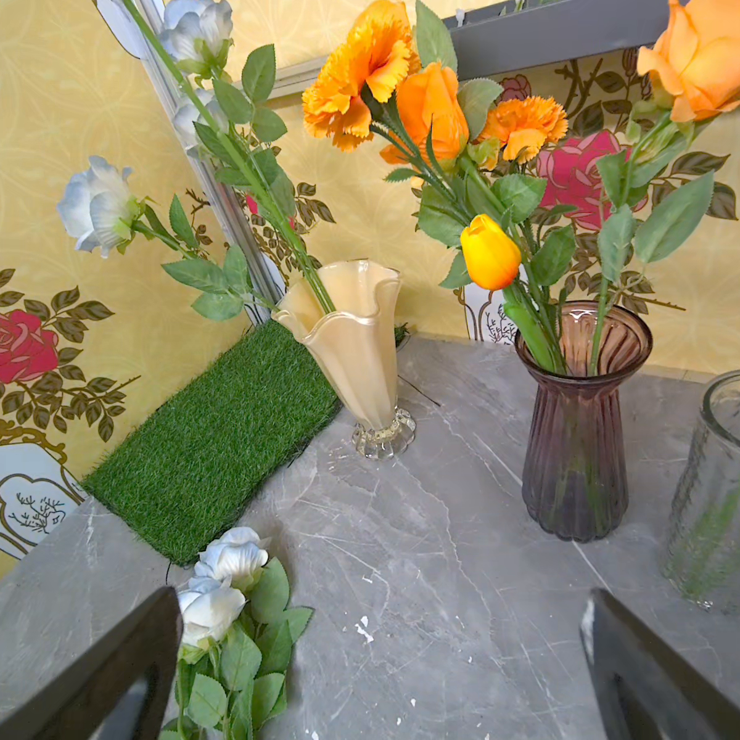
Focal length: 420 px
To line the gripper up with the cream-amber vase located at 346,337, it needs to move 31 mm left.
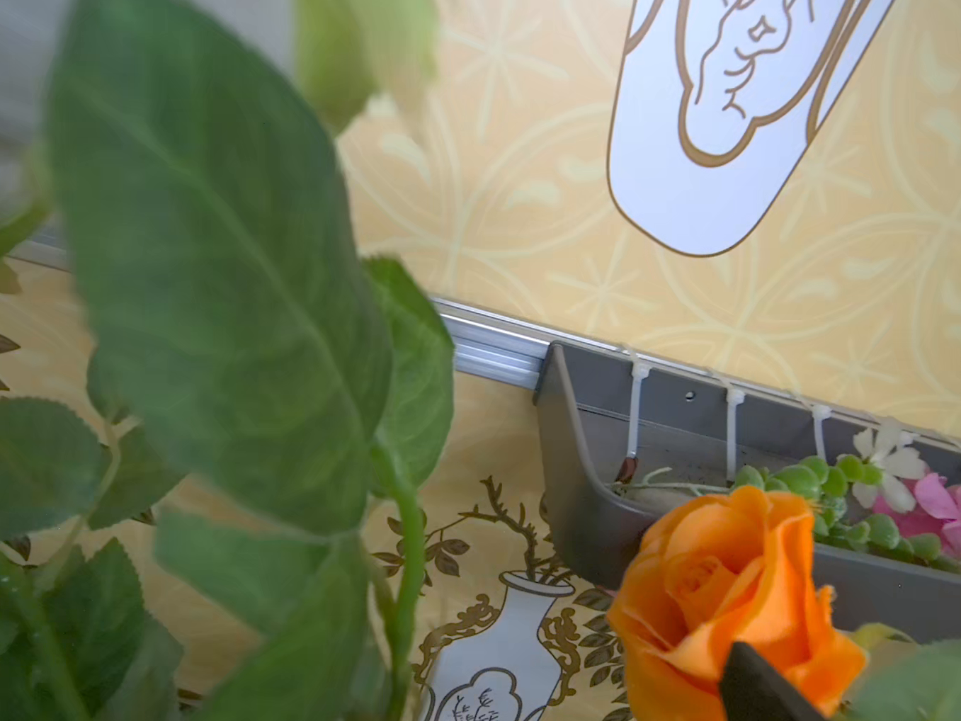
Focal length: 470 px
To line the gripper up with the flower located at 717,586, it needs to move 55 mm right.
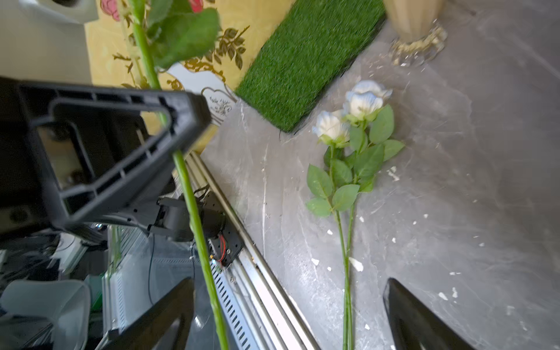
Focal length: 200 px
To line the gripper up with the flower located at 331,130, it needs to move 81 mm right.
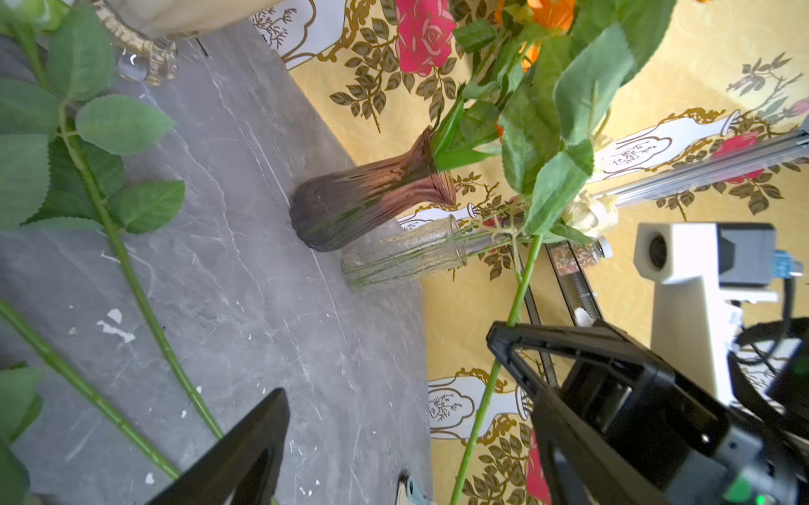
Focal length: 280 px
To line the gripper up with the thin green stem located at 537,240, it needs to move 82 mm right.
